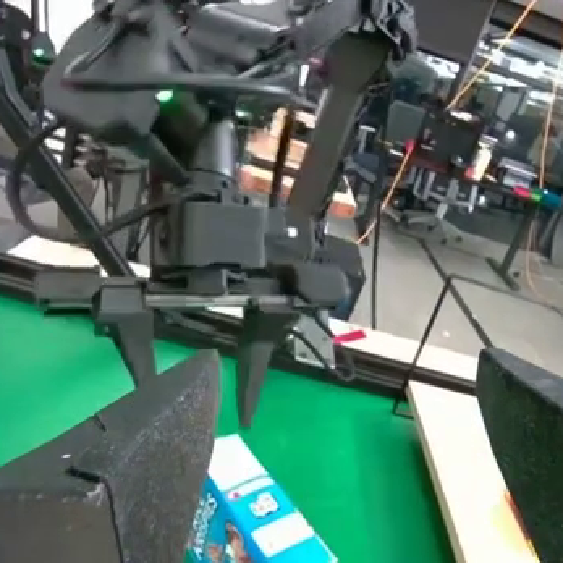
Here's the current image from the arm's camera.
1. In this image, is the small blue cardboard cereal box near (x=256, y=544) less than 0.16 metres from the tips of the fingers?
no
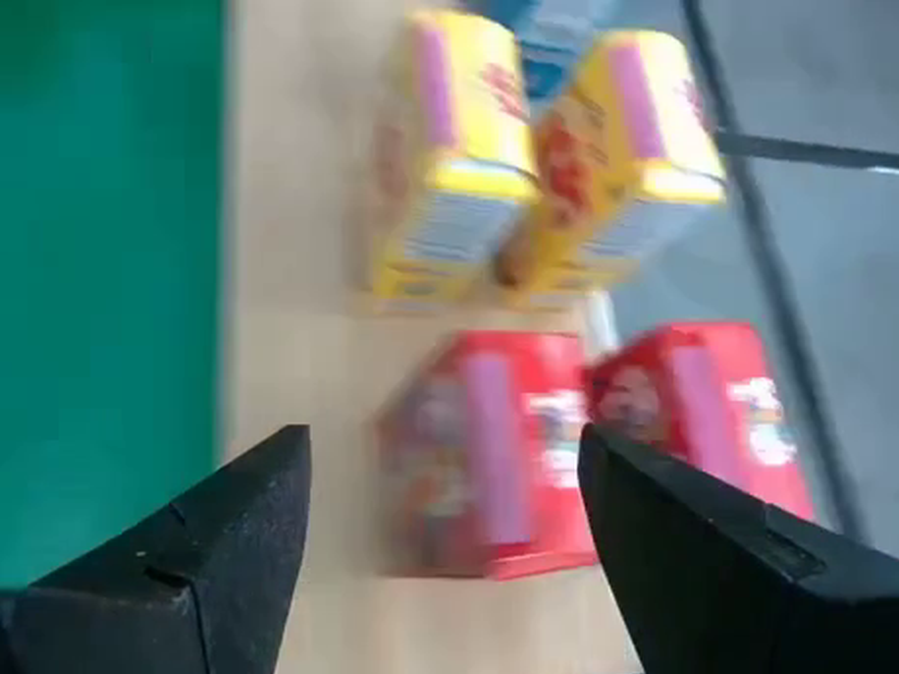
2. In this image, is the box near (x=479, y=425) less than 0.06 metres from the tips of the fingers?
no
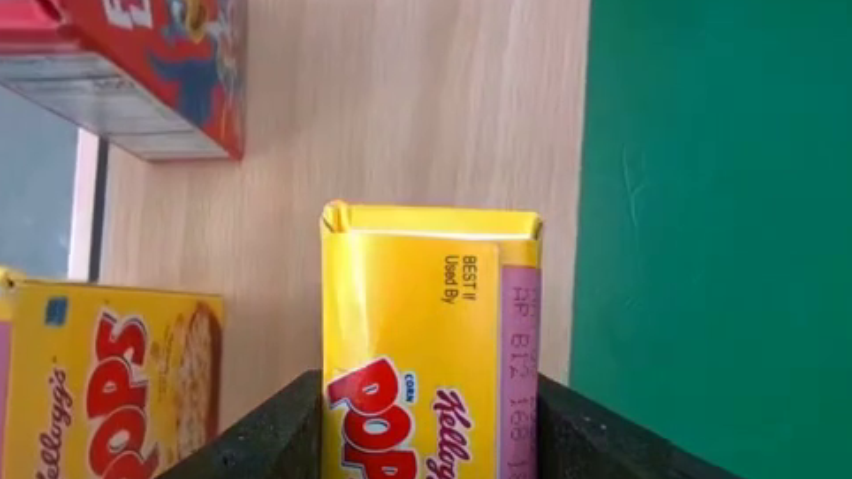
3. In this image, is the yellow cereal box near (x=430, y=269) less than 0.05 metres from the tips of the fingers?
yes
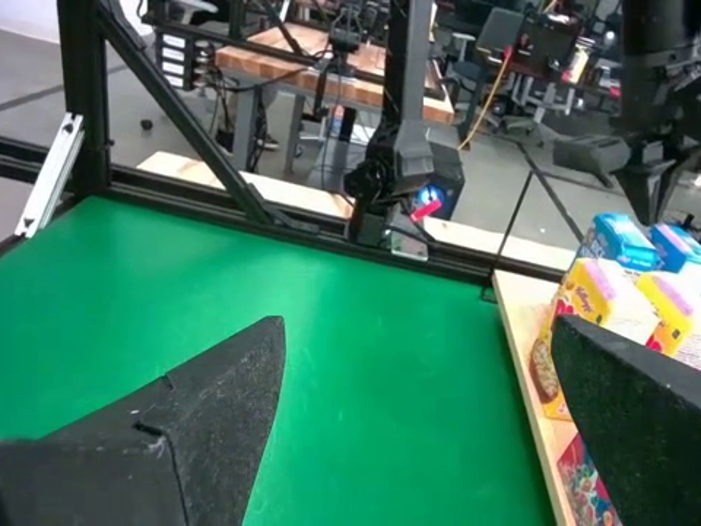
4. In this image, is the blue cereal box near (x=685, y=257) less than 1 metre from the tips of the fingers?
yes
